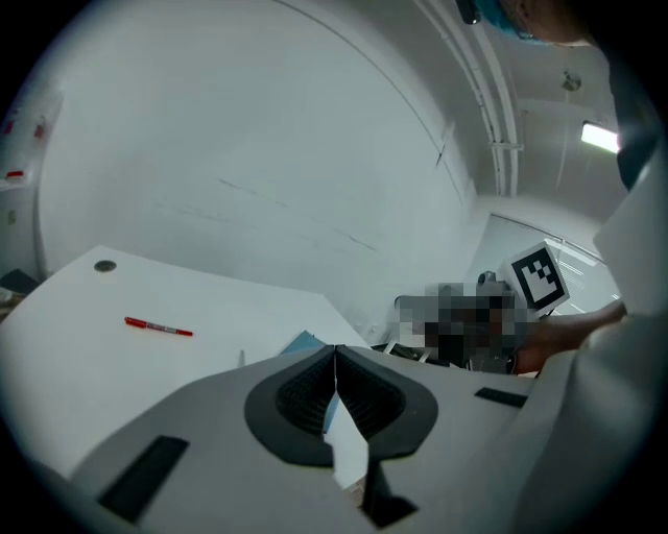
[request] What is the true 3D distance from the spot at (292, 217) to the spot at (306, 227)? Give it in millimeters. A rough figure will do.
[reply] 89 millimeters
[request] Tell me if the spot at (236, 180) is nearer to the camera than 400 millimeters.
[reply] no
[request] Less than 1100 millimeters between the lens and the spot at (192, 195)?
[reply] yes
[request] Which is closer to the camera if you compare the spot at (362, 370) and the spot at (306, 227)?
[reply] the spot at (362, 370)
